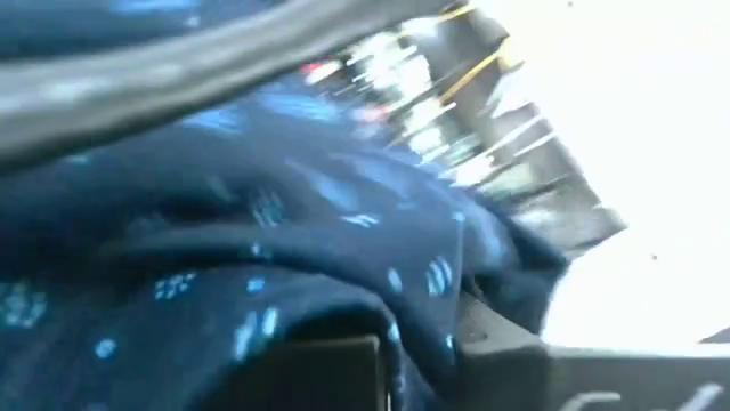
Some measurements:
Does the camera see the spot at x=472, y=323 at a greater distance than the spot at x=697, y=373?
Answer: Yep.
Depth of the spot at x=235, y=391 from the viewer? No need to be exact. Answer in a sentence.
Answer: That's 4 centimetres.
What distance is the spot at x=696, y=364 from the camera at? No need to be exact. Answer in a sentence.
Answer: Its depth is about 4 centimetres.
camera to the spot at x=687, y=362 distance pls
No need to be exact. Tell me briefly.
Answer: Approximately 4 centimetres.
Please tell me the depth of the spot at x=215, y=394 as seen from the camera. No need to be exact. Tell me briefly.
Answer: Roughly 4 centimetres.
